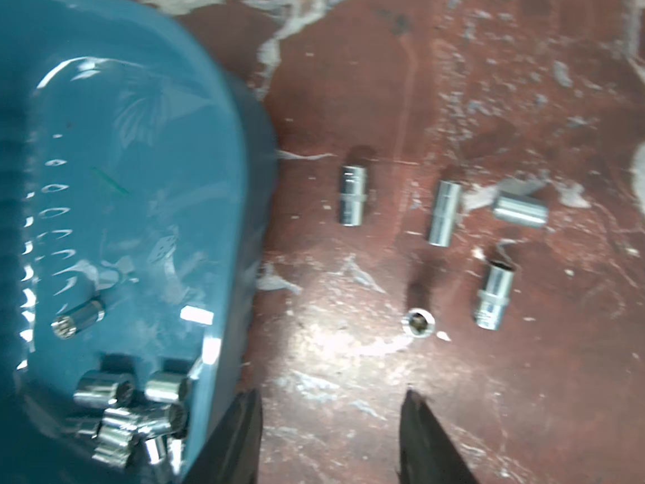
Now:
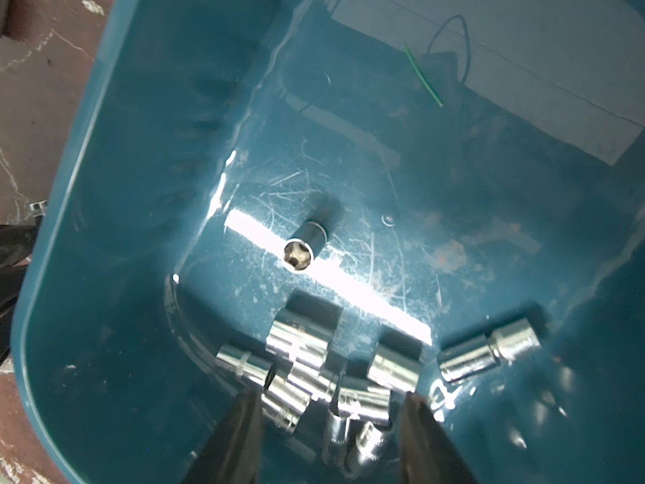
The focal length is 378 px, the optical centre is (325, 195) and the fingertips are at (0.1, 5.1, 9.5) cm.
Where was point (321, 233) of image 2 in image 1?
[98, 306]
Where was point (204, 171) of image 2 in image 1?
[12, 291]
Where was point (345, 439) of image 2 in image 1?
[158, 458]
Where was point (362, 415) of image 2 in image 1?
[153, 430]
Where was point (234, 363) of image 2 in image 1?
[74, 426]
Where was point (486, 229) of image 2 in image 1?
[185, 263]
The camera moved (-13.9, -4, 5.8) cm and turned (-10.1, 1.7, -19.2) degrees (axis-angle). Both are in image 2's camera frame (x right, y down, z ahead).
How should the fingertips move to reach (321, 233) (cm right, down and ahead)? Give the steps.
Same point in image 1: (98, 306)
Lens distortion: small
Without the rotation = (98, 306) rotated by (10.1, -1.7, 19.2) degrees = (74, 158)
Shift in x = 74 - 321 = -247 px
Pixels from centre = 74 - 325 = -251 px
Depth = (focal length * move right - pixels from centre * move ahead) / shift = (378 * (-13.9) - (-251) * 5.8) / (-247) = (-5254.2 - (-1455.8)) / (-247) = -3798.4 / (-247) = 15.4 cm
Right of the camera = (x - centre x) * depth / focal length = (321 - 325) * 15.4 / 378 = -0.2 cm
Down from the camera = (y - centre y) * depth / focal length = (233 - 195) * 15.4 / 378 = 1.5 cm
Offset = (right, down, depth) - fingertips = (-0.2, 1.5, 15.4) - (0.1, 5.1, 9.5) = (-0.3, -3.6, 5.9) cm
If I closed now, would that point be between the fingertips? no
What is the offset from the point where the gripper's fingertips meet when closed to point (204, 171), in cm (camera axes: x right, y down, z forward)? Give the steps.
Same point in image 1: (12, 291)
Lens distortion: small
Without the rotation = (12, 291) rotated by (10.1, -1.7, 19.2) degrees = (-9, 114)
Shift in x = -9 - 204 = -213 px
Pixels from centre = -9 - 325 = -334 px
Depth = (focal length * move right - pixels from centre * move ahead) / shift = (378 * (-13.9) - (-334) * 5.8) / (-213) = (-5254.2 - (-1937.2)) / (-213) = -3317 / (-213) = 15.6 cm
Right of the camera = (x - centre x) * depth / focal length = (204 - 325) * 15.6 / 378 = -5.0 cm
Down from the camera = (y - centre y) * depth / focal length = (171 - 195) * 15.6 / 378 = -1.0 cm
Offset = (right, down, depth) - fingertips = (-5.0, -1.0, 15.6) - (0.1, 5.1, 9.5) = (-5.1, -6.1, 6.1) cm
If I closed now, would that point be between the fingertips? no
